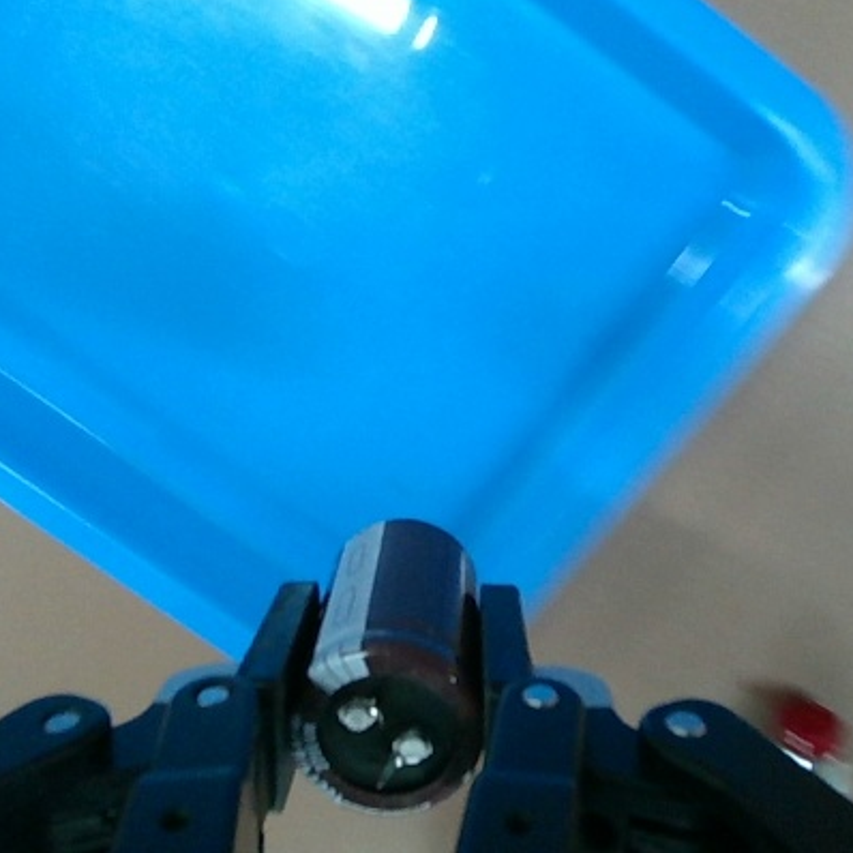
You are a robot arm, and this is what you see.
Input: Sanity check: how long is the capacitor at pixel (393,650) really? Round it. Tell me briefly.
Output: Around 2 inches, longest side.
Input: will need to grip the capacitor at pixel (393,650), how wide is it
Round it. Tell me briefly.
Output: Probably around 1 inch.
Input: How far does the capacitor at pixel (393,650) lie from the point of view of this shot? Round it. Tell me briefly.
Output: Maybe 5 inches.
